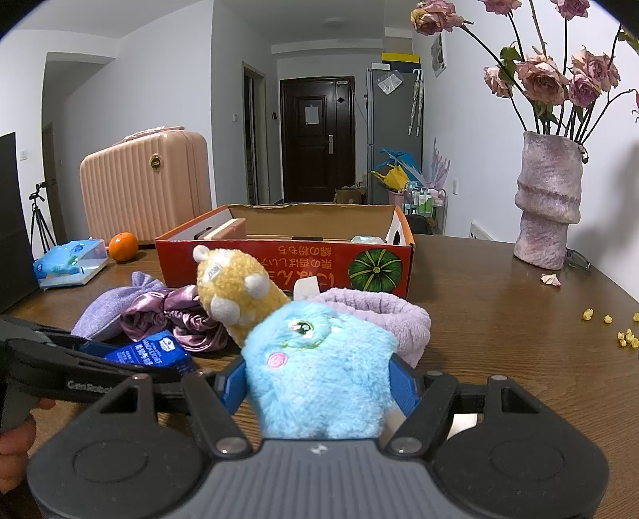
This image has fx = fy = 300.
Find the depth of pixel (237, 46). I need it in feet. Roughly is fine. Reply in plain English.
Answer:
The distance from the camera to pixel (237, 46) is 8 feet.
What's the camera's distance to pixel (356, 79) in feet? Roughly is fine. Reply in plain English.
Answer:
Pixel (356, 79) lies at roughly 12 feet from the camera.
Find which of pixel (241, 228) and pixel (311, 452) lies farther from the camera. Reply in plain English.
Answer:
When pixel (241, 228) and pixel (311, 452) are compared by camera distance, the farther is pixel (241, 228).
